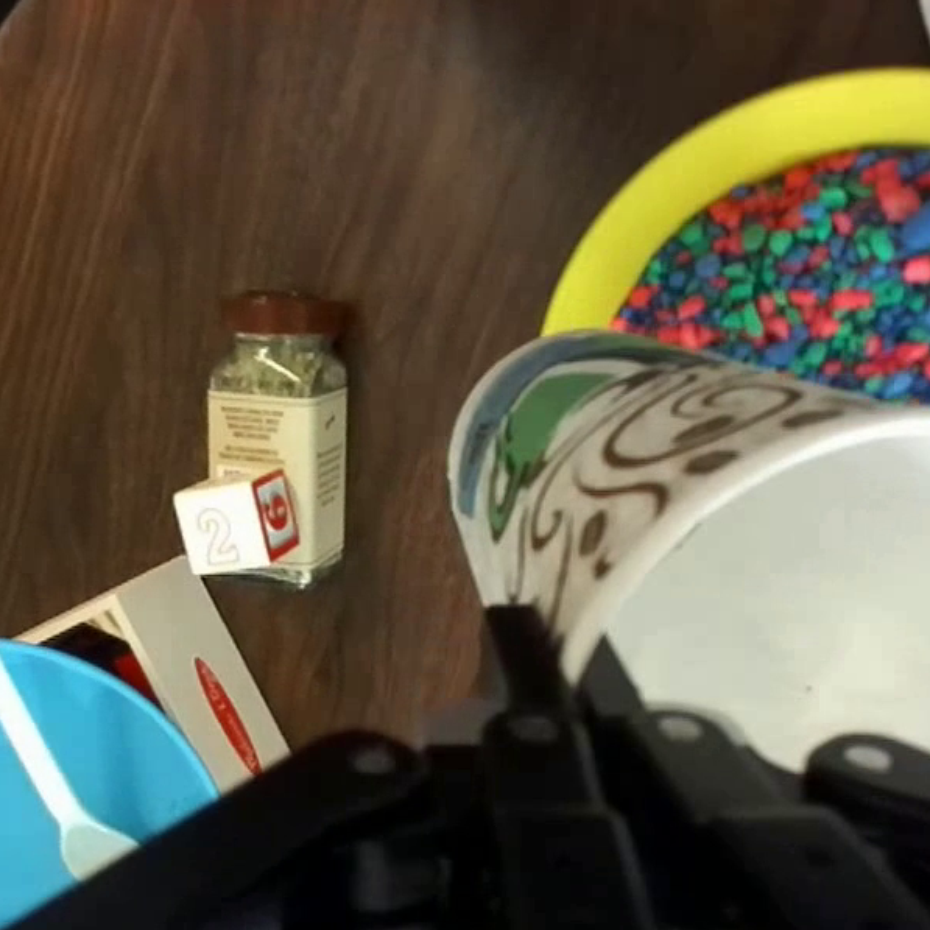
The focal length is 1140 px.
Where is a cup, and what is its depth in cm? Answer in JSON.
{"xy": [851, 563], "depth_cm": 20.4}
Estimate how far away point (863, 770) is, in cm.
11.8
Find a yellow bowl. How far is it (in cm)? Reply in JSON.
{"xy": [871, 106], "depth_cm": 31.3}
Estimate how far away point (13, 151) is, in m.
0.464
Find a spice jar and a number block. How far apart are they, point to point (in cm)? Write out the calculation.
Spice jar: pixel (282, 376), depth ≈ 40.6 cm
Number block: pixel (234, 511), depth ≈ 39.0 cm
Gap in the image plane ≈ 5.2 cm
Depth gap = 40.6 − 39.0 = 1.6 cm
Distance = √(gap in the image plane² + depth gap²) = √(5.2² + 1.6²) = 5.4 cm
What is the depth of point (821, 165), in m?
0.337
